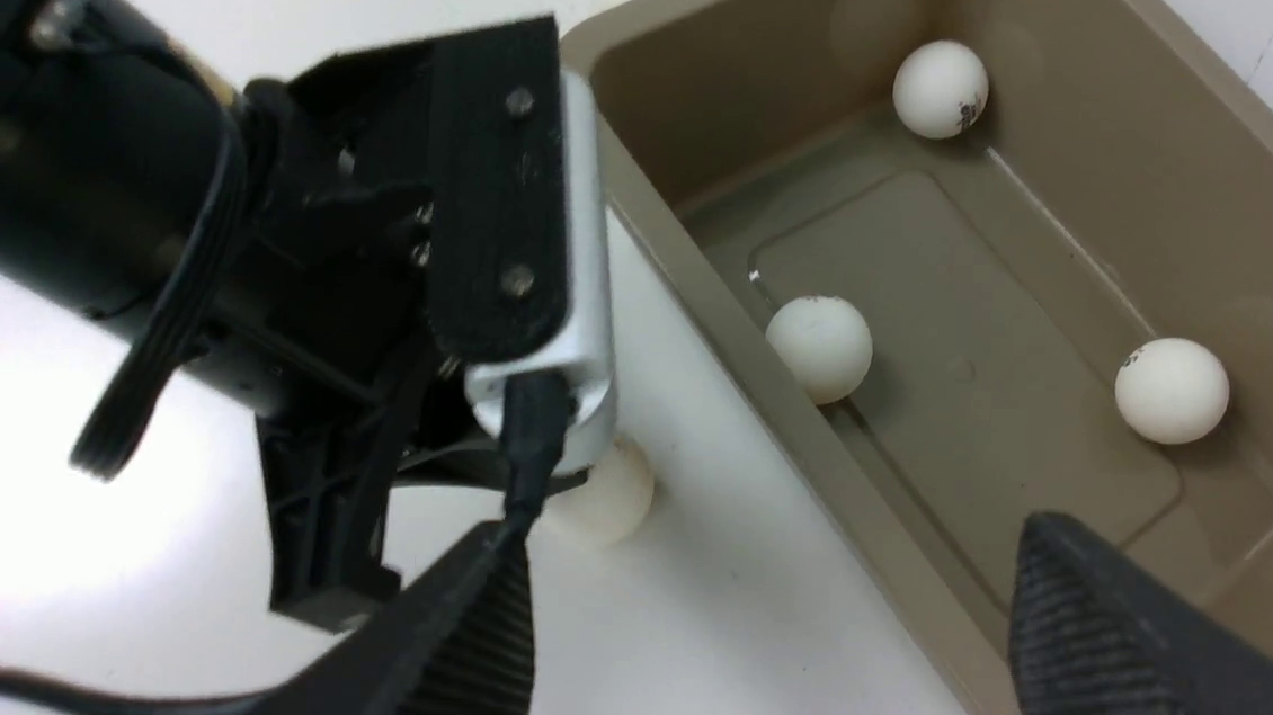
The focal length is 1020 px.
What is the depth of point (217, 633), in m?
0.323
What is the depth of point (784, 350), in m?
0.365
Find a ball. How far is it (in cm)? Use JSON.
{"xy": [1174, 390], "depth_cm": 38.0}
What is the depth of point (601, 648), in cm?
34.2
